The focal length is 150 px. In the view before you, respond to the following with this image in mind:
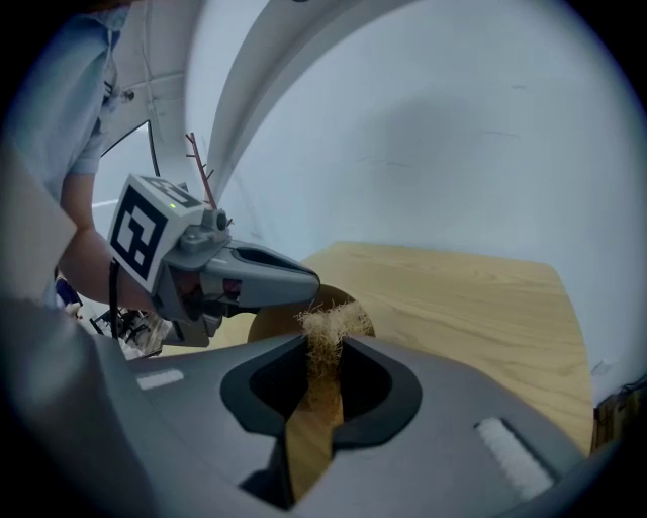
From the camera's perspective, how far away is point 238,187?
1.022 meters

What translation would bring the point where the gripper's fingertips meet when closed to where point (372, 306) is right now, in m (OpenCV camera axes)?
(0.081, 0.025, 0.118)

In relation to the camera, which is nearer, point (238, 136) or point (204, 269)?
point (204, 269)

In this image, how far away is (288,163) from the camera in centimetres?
52.3

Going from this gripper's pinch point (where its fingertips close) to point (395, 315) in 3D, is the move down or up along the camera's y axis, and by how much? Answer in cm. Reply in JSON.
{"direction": "down", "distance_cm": 3.0}

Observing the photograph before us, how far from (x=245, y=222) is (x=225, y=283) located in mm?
1355

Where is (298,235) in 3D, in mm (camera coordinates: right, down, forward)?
(-123, -98, 707)

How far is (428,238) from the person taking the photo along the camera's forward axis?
1.028 feet

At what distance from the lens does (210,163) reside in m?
0.902

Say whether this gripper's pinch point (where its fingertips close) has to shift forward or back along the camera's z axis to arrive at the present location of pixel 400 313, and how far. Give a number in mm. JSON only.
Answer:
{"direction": "forward", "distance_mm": 88}

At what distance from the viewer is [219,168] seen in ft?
3.508

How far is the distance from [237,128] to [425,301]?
44.36 inches

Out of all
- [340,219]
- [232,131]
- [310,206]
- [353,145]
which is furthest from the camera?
[232,131]

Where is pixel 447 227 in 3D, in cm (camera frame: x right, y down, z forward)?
(26.0, -6.2, 27.1)

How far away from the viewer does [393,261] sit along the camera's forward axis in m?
0.319

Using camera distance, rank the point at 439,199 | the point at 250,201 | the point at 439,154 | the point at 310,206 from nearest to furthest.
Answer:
the point at 439,154 < the point at 439,199 < the point at 310,206 < the point at 250,201

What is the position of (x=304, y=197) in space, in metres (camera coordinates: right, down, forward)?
(-0.076, -0.221, 0.555)

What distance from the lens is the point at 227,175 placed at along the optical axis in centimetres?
107.6

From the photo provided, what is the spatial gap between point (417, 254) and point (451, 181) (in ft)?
0.554

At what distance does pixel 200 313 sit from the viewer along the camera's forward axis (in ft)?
0.376

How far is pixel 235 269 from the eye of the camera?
0.105 m

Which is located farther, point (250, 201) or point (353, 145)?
point (250, 201)

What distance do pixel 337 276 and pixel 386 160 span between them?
0.945 ft

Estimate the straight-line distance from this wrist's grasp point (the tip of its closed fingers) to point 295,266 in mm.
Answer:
71

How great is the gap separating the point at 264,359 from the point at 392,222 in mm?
387

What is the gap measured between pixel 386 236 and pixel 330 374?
371mm

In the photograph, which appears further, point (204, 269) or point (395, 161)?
point (395, 161)
